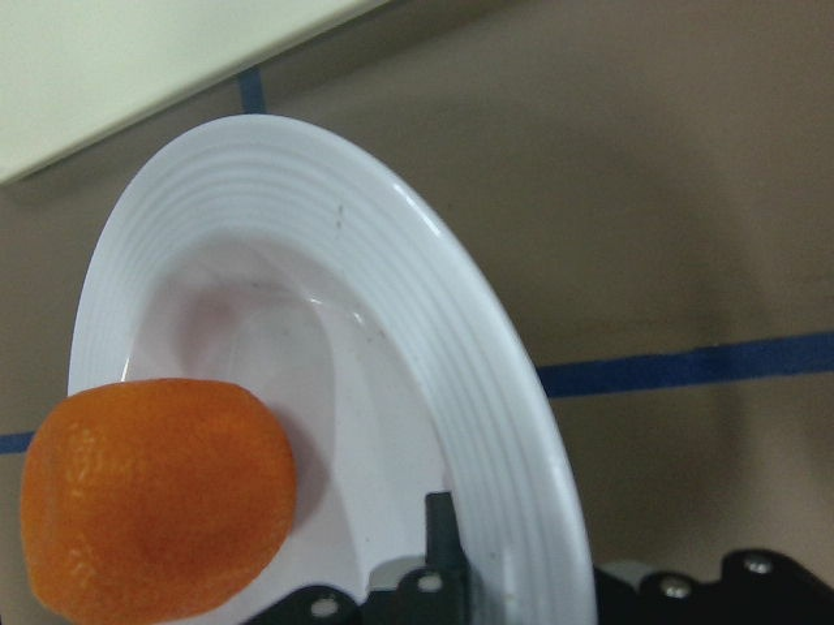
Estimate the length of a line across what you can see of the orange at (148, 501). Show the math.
True size ~ 7.6 cm
Edges: (21, 501), (293, 501)
Size in the image = 293 - 21 = 272 px
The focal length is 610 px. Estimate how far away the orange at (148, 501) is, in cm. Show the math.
Depth = focal length * true size / size in the image = 610 * 7.6 / 272 = 17.0 cm
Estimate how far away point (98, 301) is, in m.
0.22
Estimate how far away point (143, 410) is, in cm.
17.0
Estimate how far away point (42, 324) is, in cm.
29.0
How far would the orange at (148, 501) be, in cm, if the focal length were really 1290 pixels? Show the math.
Depth = focal length * true size / size in the image = 1290 * 7.6 / 272 = 36.0 cm
